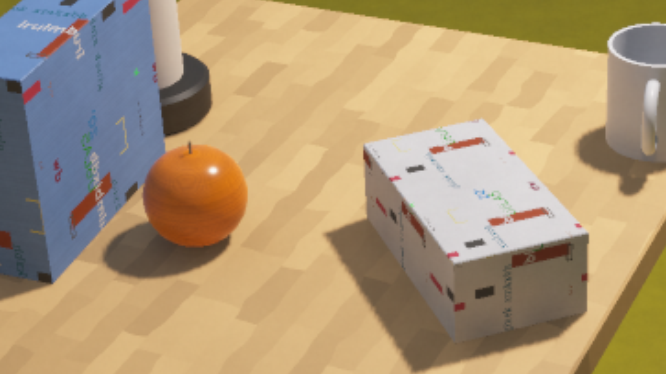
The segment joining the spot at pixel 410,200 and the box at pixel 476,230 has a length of 5.8 cm.
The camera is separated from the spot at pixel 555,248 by 107.9 cm.
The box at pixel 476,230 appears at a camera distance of 109.0 cm.
